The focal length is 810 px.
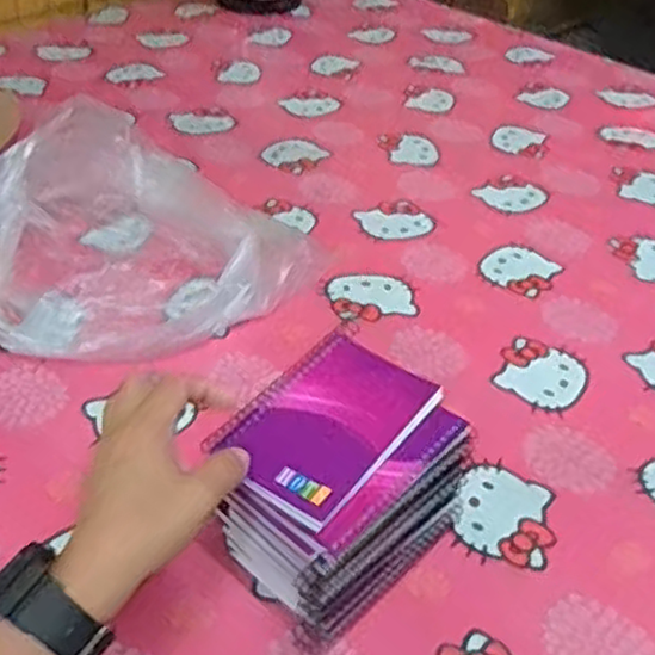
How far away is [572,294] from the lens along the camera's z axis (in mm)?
788

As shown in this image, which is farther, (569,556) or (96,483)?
(569,556)

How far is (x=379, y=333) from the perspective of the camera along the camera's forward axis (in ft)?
2.393

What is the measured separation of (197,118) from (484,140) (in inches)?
14.52

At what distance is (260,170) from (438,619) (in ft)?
1.955

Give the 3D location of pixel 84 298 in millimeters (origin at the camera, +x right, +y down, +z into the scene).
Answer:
(-218, -26, 717)

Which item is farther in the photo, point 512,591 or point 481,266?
point 481,266

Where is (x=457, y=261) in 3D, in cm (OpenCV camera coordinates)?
(13.0, -6.6, 82.3)

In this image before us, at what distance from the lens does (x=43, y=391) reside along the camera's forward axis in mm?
636

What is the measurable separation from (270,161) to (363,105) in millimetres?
206

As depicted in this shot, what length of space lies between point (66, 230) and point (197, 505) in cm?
47.9

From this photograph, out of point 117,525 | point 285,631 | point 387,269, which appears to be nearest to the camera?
point 117,525

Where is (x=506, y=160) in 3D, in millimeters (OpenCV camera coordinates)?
(220, -206, 1013)

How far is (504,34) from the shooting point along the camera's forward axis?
1.335 meters

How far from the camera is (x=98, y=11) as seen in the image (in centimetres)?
137.9

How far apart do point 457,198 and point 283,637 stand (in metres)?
0.568

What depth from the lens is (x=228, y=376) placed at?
687 mm

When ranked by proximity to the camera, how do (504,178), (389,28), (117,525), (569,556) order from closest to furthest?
(117,525) < (569,556) < (504,178) < (389,28)

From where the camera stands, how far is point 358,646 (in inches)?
19.48

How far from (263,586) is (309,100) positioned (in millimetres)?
752

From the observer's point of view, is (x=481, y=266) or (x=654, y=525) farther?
(x=481, y=266)

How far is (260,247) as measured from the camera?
747mm

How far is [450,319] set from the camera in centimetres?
74.9
